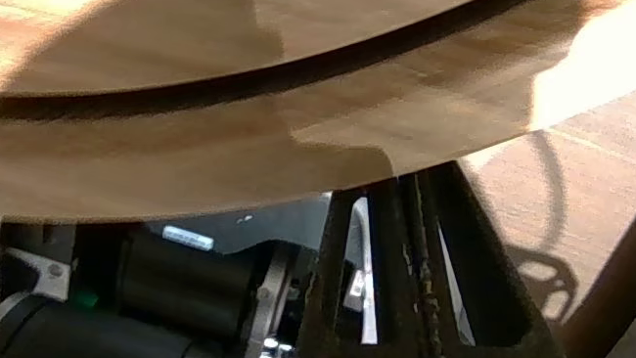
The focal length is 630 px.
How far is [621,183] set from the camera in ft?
2.331

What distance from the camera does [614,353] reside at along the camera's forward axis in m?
0.674

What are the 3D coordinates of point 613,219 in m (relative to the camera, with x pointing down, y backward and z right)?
(0.047, -0.732, 0.344)

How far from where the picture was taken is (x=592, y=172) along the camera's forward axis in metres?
0.712

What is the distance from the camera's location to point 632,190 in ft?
2.336

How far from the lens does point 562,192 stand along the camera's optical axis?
0.730m

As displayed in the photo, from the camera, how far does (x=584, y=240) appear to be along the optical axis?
75.0 centimetres

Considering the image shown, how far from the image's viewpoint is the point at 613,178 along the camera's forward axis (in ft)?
2.331

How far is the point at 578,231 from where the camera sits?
74.7 centimetres

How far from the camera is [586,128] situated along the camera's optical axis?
0.686m
